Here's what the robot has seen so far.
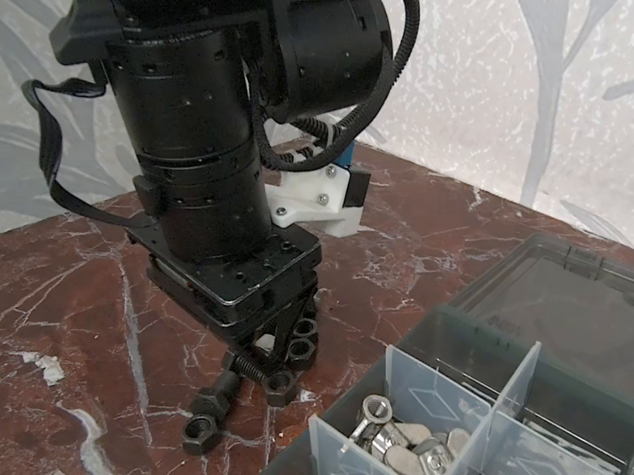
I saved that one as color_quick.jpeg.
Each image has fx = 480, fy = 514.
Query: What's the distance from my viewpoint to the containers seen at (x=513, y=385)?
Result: 255mm
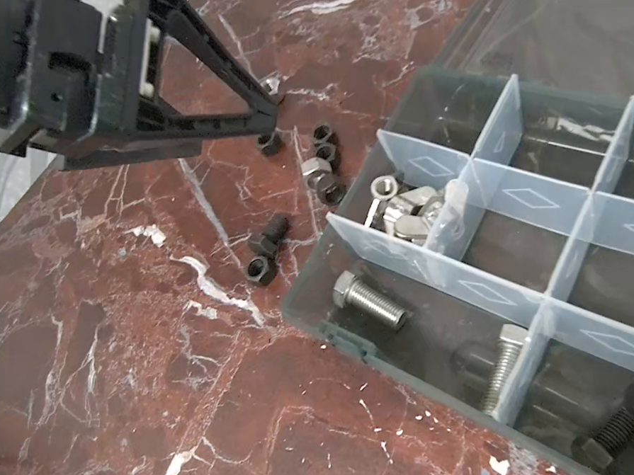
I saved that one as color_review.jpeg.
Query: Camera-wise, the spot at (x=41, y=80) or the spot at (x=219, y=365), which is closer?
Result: the spot at (x=41, y=80)
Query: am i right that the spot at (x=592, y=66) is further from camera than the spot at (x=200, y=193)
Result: no
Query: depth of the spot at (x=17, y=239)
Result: 570mm
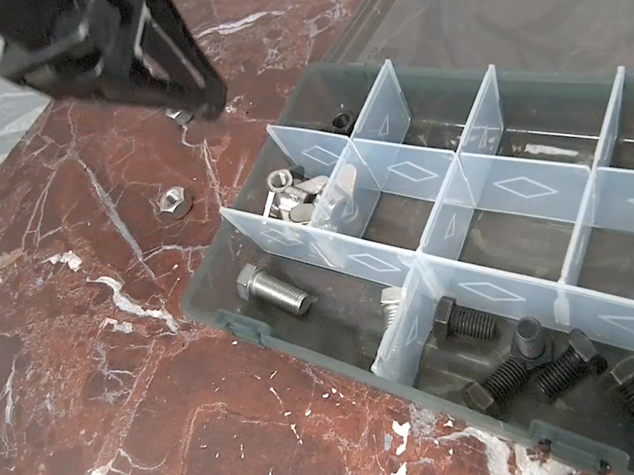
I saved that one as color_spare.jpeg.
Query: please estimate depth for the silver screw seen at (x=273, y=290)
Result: 331mm
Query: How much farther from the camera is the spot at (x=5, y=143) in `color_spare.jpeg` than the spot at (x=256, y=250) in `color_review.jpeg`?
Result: 324mm
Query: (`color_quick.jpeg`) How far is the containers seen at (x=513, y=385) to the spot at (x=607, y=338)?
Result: 155mm
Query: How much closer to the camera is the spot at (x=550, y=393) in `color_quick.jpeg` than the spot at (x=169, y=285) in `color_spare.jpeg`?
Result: 125mm
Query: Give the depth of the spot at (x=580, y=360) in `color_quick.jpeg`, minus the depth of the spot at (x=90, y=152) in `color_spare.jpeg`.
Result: -225mm
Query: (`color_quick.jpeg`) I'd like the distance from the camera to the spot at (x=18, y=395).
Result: 351mm
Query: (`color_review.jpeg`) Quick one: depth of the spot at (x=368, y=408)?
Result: 299mm
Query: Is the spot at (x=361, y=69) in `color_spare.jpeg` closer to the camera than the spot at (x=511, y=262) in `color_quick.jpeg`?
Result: yes
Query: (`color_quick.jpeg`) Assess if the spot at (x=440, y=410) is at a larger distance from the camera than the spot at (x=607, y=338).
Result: no
